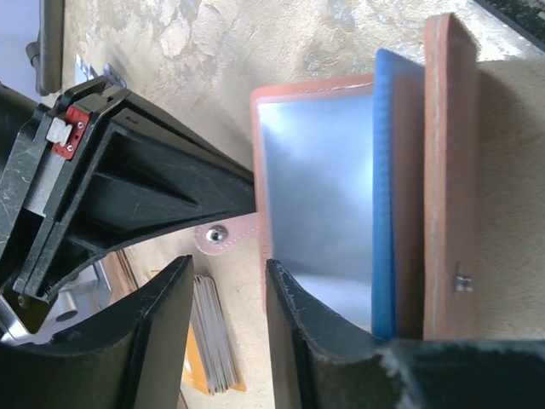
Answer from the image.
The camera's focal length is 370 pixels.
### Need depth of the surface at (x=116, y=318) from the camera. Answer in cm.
8.2

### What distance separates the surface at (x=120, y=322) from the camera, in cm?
7.9

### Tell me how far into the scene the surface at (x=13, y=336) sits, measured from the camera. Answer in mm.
188

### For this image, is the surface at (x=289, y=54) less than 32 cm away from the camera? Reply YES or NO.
YES

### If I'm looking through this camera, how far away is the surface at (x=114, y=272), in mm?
440

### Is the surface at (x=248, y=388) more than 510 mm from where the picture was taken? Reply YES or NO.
NO

